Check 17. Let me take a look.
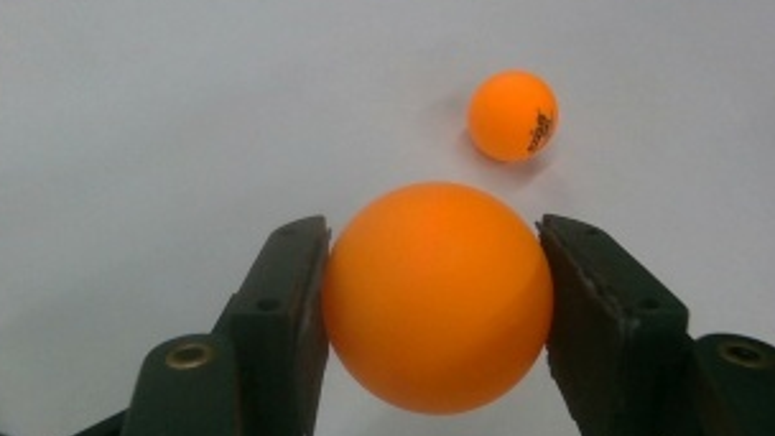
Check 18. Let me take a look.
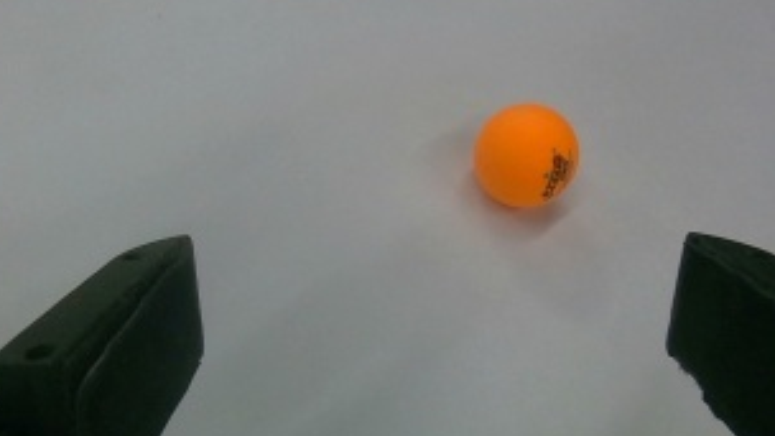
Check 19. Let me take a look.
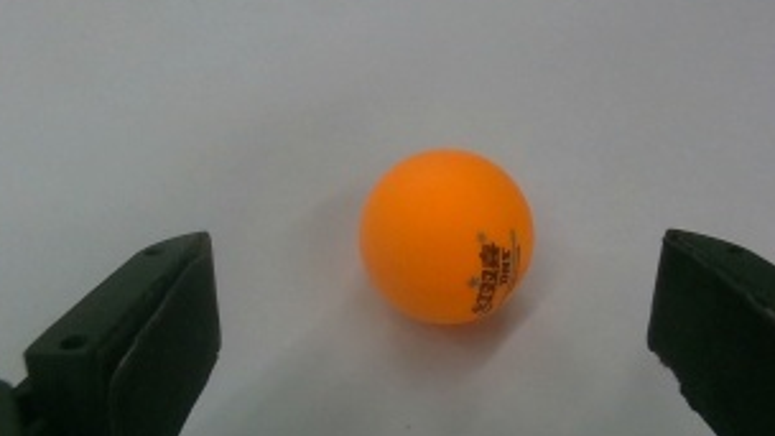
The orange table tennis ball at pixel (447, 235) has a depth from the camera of 4 inches.
